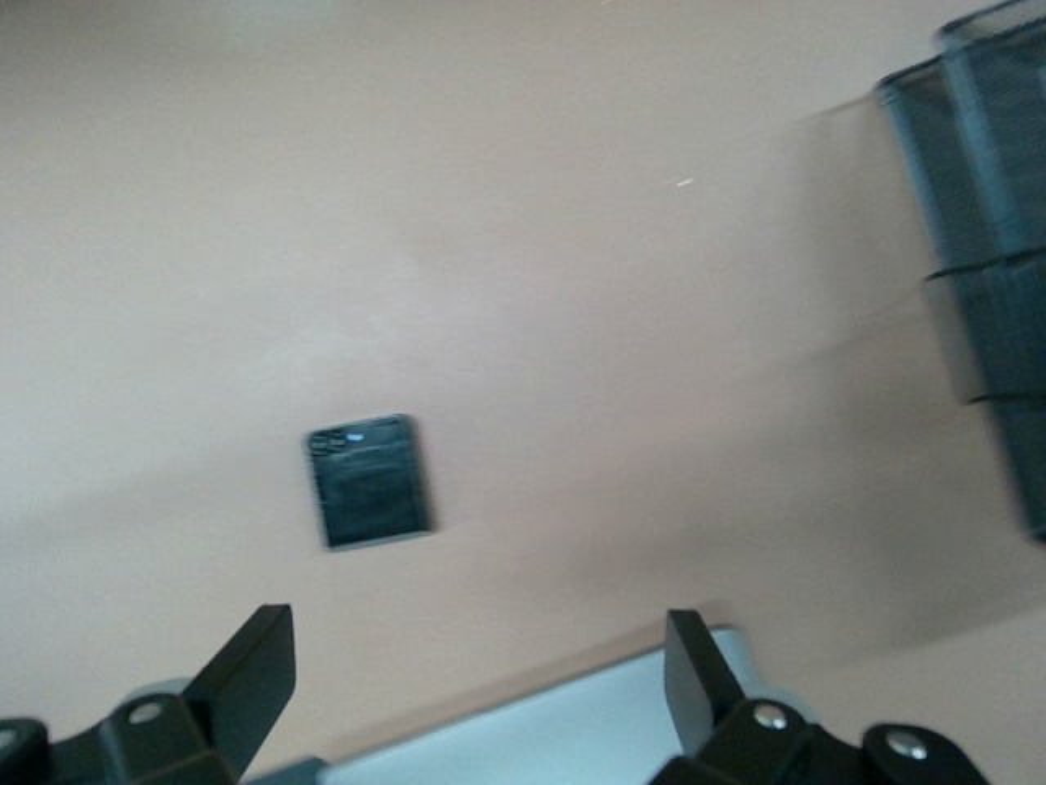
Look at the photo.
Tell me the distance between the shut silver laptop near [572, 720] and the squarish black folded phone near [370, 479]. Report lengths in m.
0.217 m

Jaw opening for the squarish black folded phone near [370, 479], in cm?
7.9 cm

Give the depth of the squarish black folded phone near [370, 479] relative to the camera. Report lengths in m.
0.438 m

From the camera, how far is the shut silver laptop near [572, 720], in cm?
43.3 cm

